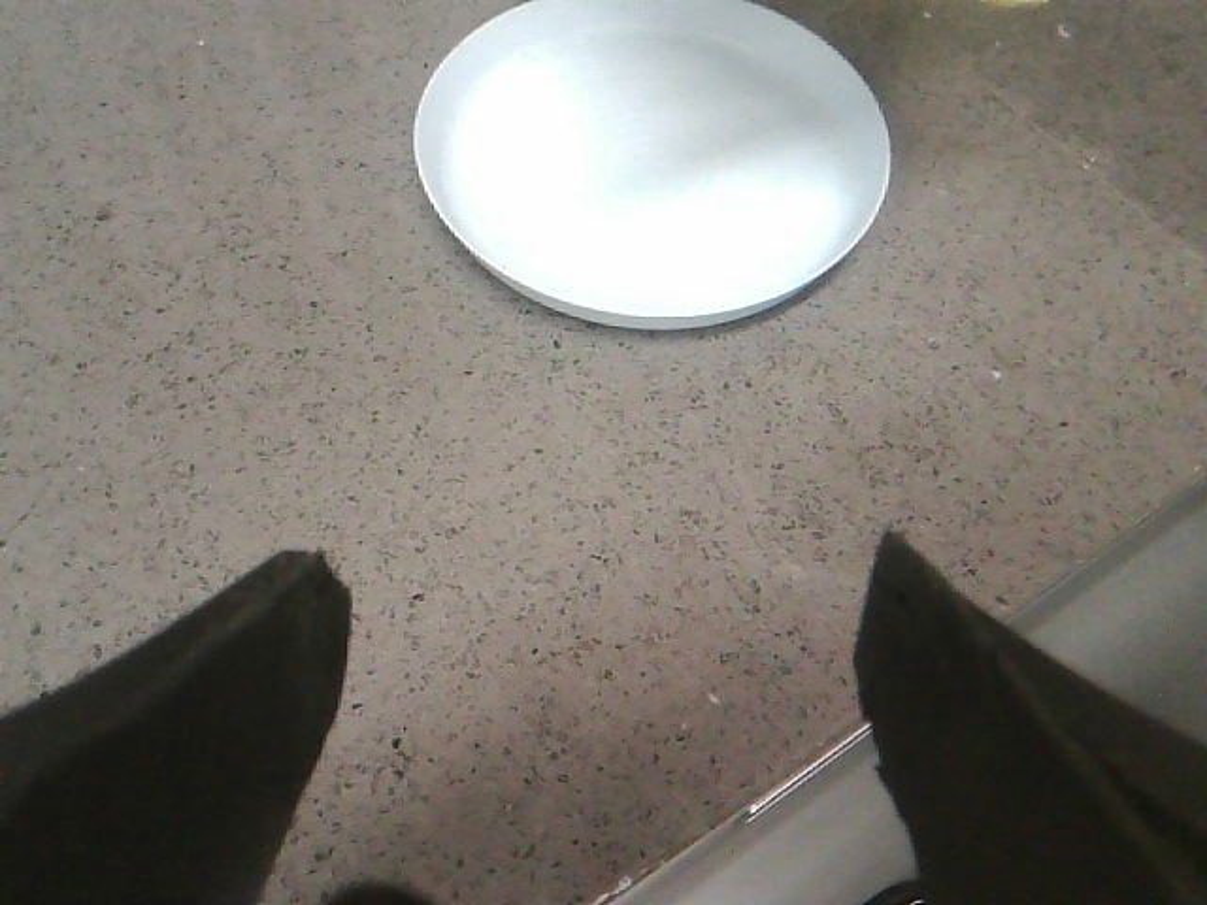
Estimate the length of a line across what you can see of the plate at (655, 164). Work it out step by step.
True span ≈ 17.9 cm
Edges: (417, 164), (889, 164)
Span in the image = 889 - 417 = 472 px
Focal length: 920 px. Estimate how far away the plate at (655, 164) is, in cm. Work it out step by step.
Distance from the camera = focal length * true span / span in the image = 920 * 17.9 / 472 = 34.9 cm
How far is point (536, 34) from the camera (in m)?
0.401
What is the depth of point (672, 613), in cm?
27.8
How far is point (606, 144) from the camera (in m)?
0.379
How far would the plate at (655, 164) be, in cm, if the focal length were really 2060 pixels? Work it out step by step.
Distance from the camera = focal length * true span / span in the image = 2060 * 17.9 / 472 = 78.1 cm
